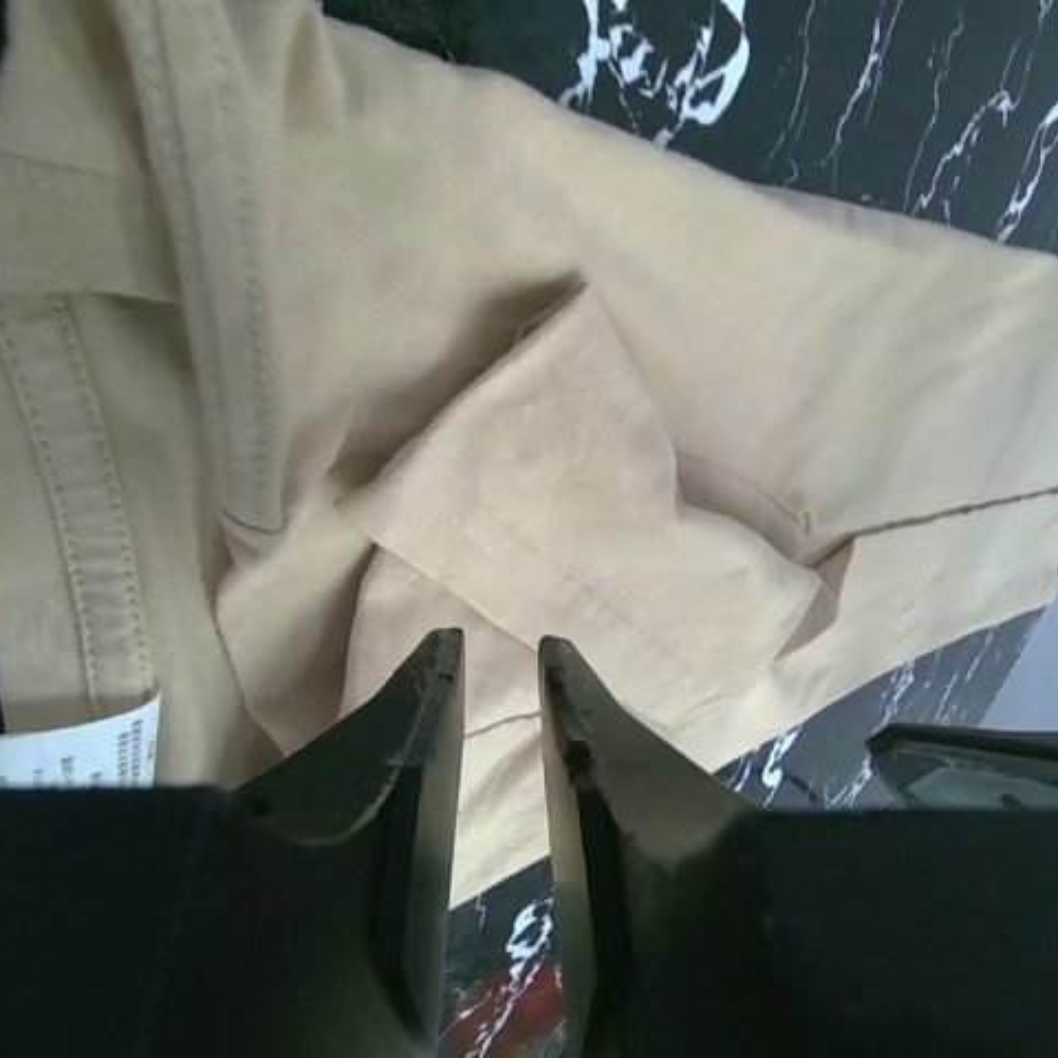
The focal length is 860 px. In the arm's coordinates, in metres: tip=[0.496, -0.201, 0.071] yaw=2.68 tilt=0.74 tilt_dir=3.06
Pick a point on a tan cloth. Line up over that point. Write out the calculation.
Tan cloth: at (197, 307)
Going straight down, the gripper lands at: (380, 548)
Error right in the picture ≈ -0.029 m
Error up in the picture ≈ 0.058 m
Picture right, in the arm's axes = (cos(yaw), sin(yaw)) = (cos(2.68), sin(2.68)) = (-0.895, 0.445)
Picture up, in the arm's axes = (-sin(yaw), cos(yaw)) = (-0.445, -0.895)
Move = error right × picture right + error up × picture up = -0.029 × (-0.895, 0.445) + 0.058 × (-0.445, -0.895) = (0.000, -0.065) m
Goal = tip + move = (0.496, -0.201) + (0.000, -0.065) = (0.496, -0.266) m
Length of the move = √(0.000² + (-0.065)²) = 0.065 m
Already lined up (within 0.02 m)? 0.065 ≥ 0.02, so no
